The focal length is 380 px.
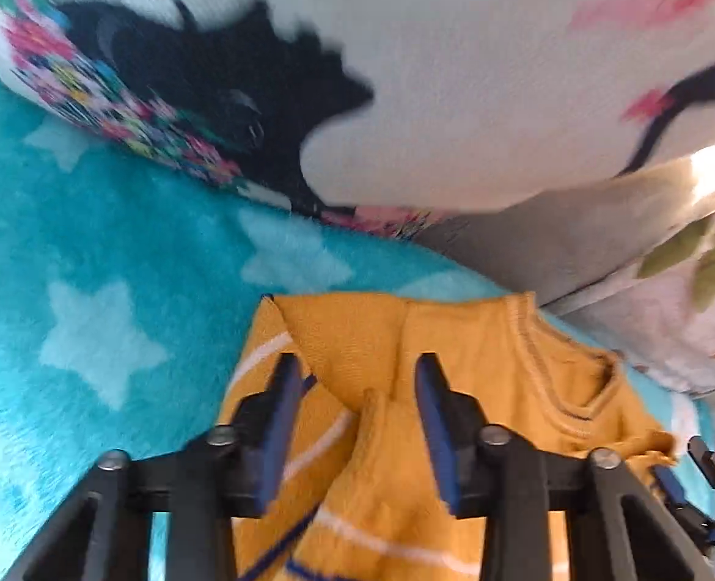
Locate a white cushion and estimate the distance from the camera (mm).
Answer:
[423,7], 66 mm

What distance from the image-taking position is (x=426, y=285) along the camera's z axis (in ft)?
0.765

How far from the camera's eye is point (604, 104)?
82 mm

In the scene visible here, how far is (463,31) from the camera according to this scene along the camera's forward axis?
7.1 centimetres

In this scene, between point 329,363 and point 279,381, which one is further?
point 329,363

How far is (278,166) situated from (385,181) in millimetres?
44

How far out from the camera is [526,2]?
0.058 meters

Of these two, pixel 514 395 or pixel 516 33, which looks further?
pixel 514 395

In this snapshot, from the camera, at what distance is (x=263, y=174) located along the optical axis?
0.154m

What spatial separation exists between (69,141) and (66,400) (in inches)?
5.50

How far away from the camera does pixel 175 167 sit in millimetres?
169

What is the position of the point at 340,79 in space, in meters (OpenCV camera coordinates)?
(-0.005, -0.059, 0.093)

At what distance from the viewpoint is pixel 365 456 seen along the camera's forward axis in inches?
5.38

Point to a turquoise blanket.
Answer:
(25,245)

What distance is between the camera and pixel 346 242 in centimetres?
21.3

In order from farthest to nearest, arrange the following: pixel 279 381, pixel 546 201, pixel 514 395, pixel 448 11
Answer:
pixel 546 201
pixel 514 395
pixel 279 381
pixel 448 11

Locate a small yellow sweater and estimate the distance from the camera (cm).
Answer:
(423, 336), 19.6 cm

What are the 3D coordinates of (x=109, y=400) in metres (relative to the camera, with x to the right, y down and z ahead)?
(-0.103, 0.048, 0.127)

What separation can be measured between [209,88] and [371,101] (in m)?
0.052

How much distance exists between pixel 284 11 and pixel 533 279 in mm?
305
